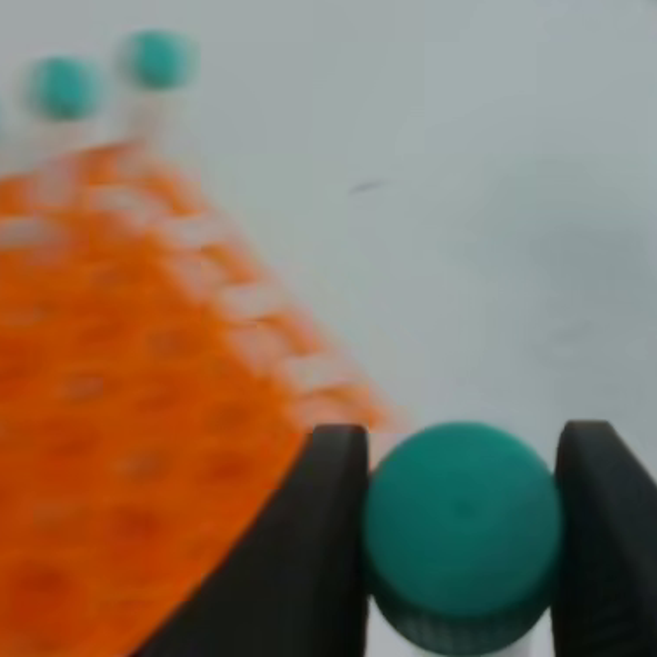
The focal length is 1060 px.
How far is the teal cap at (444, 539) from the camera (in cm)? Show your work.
Real size ≈ 1.9 cm
Edge pixels: (364, 539), (560, 539)
Size in the image = 560 − 364 = 196 px
Distance from the camera = focal length × real size / size in the image = 1060 × 1.9 / 196 = 10.3 cm
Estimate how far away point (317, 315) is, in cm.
47.3
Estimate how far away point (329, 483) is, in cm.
10.0
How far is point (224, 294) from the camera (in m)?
0.447
